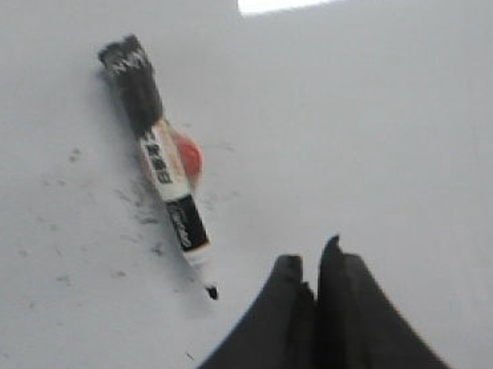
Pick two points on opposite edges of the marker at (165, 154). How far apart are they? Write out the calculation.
Actual size ≈ 11.6 cm
Endpoints: (117, 42), (209, 257)
Apparent size = √((209 − 117)² + (257 − 42)²) = 234 px
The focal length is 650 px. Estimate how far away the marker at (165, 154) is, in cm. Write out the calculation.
Depth = focal length × actual size / apparent size = 650 × 11.6 / 234 = 32.2 cm
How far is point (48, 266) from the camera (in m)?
0.347
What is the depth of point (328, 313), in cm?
10.9
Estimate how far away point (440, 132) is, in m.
0.374
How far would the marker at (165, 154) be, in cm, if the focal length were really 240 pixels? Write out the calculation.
Depth = focal length × actual size / apparent size = 240 × 11.6 / 234 = 11.9 cm
